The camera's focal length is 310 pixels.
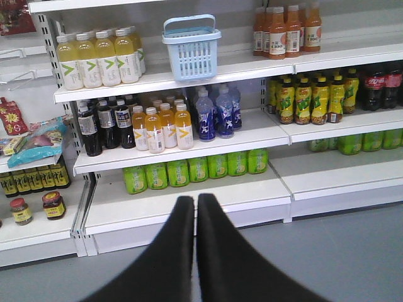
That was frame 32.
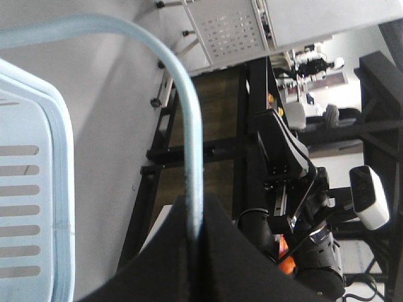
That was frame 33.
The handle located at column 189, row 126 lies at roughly 0.10 m from the camera.
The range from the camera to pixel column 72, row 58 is 1.40 m.
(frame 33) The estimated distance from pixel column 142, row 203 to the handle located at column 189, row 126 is 1.67 m.
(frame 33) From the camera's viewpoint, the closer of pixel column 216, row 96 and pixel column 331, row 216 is pixel column 331, row 216.
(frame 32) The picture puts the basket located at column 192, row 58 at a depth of 1.06 m.
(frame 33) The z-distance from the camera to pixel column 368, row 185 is 0.33 m.
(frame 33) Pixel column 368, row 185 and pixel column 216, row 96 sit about 1.72 m from each other.
